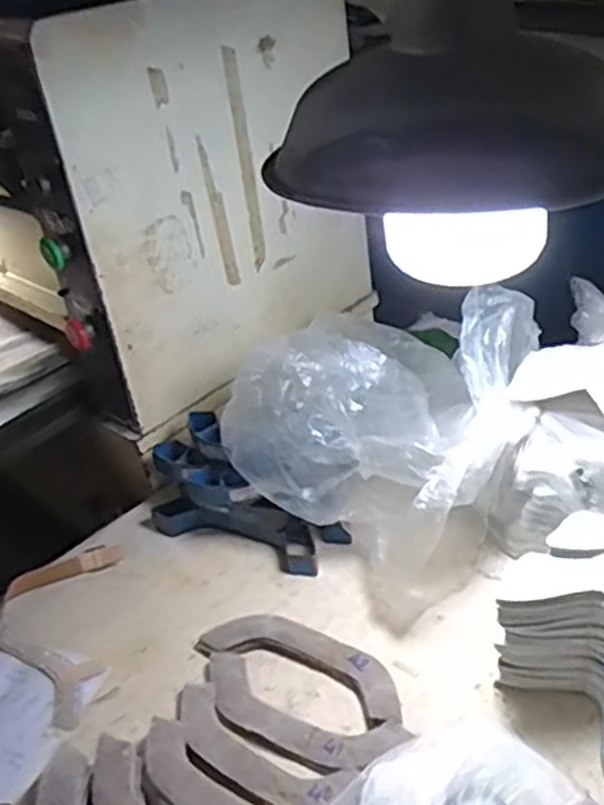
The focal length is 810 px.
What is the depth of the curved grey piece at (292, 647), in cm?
81.3
